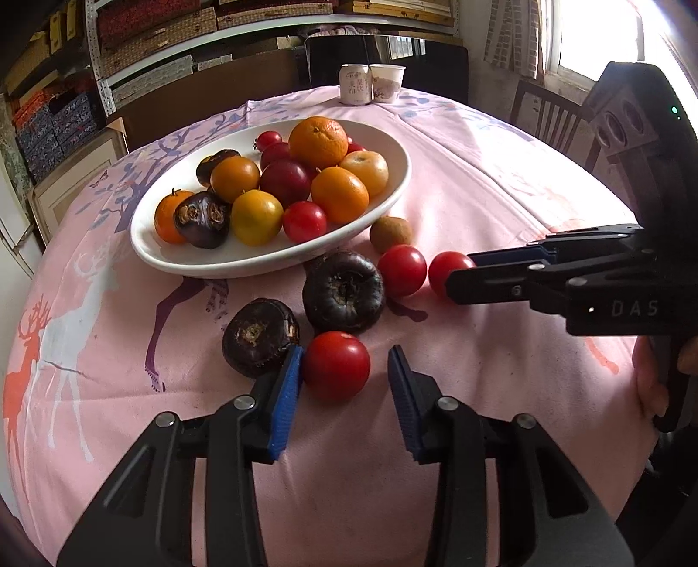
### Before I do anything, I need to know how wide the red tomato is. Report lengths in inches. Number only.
1.1

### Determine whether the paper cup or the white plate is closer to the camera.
white plate

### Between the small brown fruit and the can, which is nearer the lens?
small brown fruit

